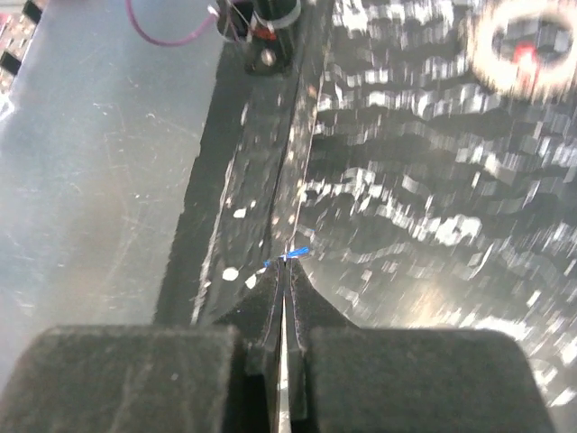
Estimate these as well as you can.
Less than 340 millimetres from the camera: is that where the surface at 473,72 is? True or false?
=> false
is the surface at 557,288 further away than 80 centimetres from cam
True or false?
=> false
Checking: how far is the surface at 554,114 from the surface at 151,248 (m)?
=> 0.508 metres
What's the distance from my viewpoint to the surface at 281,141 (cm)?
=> 46.3 centimetres
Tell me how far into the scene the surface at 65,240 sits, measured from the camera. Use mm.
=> 490 millimetres
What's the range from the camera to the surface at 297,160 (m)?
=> 0.450 metres
